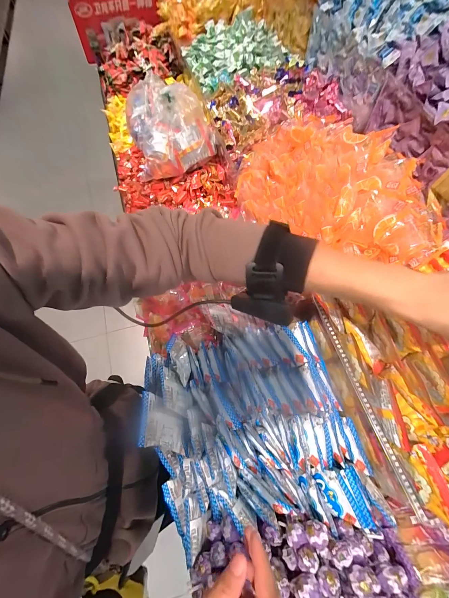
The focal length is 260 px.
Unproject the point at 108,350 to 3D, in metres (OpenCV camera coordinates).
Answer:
(-0.707, 0.322, 1.510)

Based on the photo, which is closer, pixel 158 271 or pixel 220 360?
pixel 158 271

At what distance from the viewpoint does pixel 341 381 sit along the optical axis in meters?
0.397

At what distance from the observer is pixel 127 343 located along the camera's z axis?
5.011 feet

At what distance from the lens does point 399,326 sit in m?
0.350

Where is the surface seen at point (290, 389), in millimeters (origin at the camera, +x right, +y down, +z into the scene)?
(99, 142, 396)

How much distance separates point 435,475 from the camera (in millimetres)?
263

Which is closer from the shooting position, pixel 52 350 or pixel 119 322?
pixel 52 350

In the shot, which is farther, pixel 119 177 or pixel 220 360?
pixel 119 177

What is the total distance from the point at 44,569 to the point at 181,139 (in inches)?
27.37

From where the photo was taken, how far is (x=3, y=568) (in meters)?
0.168

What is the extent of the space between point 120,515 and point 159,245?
373 millimetres

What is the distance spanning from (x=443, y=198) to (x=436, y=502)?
1.361 ft

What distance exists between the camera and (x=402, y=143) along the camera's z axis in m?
0.468

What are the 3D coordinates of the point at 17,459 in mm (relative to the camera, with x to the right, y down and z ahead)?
(-160, 124, 183)

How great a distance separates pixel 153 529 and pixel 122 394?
1.016ft

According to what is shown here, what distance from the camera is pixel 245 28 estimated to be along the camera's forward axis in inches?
26.20

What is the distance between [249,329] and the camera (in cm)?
43.0

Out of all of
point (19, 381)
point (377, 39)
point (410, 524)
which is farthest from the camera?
point (377, 39)

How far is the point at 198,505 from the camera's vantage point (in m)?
0.350

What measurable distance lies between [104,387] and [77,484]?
0.679ft

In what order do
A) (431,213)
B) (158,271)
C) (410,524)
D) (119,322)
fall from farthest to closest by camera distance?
(119,322), (431,213), (410,524), (158,271)

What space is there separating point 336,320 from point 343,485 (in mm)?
223
